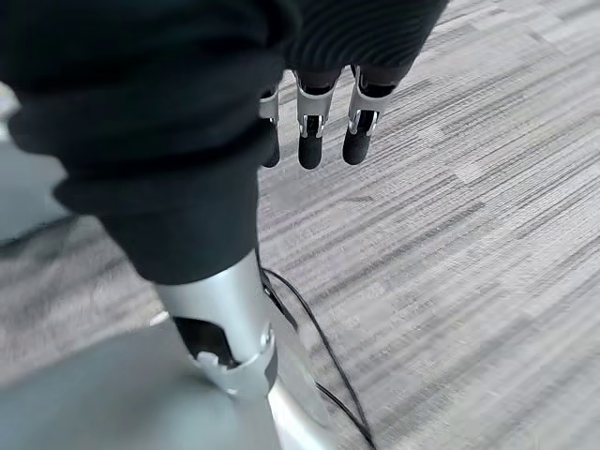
Prompt: What's the distance from my viewpoint to the point at (249, 393)? Report lengths in inches. Format: JSON
Response: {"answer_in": 5.9}

Prompt: How far is the point at (473, 202) from me, looking through this camera? Report lengths in inches. Format: JSON
Response: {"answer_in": 19.3}

Prompt: What's the additional depth of the point at (103, 240) compared with the point at (145, 341)? Report lengths in inches. Format: JSON
Response: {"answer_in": 12.8}

Prompt: Could you check which is nearer to the camera, the point at (353, 125) or the point at (329, 24)? Format: JSON
Response: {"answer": "point at (329, 24)"}

Prompt: Please determine how far apart the point at (353, 125) and the point at (145, 341) are. Report lengths in inches. Format: JSON
Response: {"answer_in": 5.7}

